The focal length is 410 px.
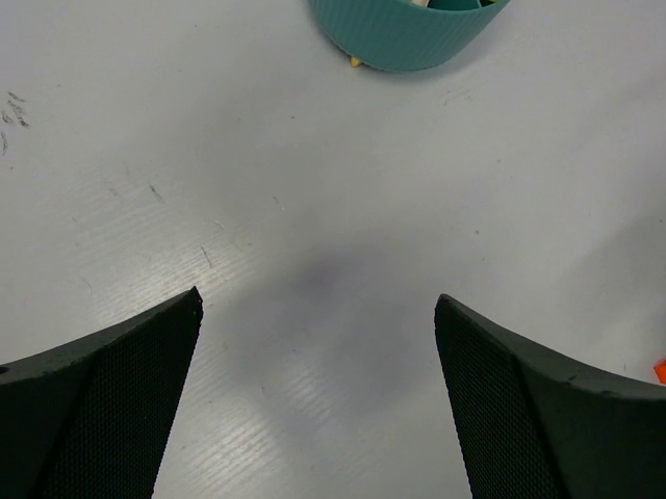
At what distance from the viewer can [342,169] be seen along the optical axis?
12.30 inches

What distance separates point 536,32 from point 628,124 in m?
0.118

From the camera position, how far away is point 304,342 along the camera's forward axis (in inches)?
11.74

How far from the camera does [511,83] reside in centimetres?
34.6

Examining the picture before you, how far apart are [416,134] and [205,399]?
255 mm

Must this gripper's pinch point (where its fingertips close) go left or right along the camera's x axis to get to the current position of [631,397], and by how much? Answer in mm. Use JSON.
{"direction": "right", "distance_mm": 47}

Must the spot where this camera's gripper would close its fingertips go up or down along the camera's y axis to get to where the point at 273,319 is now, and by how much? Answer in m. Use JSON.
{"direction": "down", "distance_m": 0.031}

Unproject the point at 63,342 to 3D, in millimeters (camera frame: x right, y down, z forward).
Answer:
(-179, 60, 269)

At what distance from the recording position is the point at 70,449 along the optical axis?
77 millimetres

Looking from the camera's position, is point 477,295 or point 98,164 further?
point 477,295

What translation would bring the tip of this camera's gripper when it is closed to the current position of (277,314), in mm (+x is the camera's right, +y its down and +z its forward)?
(-33, 28, 147)

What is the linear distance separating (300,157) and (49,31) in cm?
19.3

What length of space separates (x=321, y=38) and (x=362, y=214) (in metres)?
0.142

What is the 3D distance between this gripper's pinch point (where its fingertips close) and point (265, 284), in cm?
15.3

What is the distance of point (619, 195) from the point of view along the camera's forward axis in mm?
359

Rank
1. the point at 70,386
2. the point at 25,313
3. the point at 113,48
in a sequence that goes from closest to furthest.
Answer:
1. the point at 70,386
2. the point at 25,313
3. the point at 113,48

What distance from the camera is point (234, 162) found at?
0.976 ft

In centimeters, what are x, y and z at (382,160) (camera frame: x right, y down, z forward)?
(4.0, -7.2, 31.9)

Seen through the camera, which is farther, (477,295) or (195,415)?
(477,295)

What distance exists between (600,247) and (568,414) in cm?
34.9

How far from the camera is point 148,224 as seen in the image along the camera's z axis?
28.4 cm

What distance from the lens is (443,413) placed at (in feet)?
1.031

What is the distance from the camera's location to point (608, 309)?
1.143 feet

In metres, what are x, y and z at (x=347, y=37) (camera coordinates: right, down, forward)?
(0.011, -0.152, 0.286)

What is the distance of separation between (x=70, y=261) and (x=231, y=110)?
0.504 ft

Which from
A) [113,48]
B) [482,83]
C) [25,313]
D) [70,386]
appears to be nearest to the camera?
[70,386]

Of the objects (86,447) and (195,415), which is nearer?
(86,447)
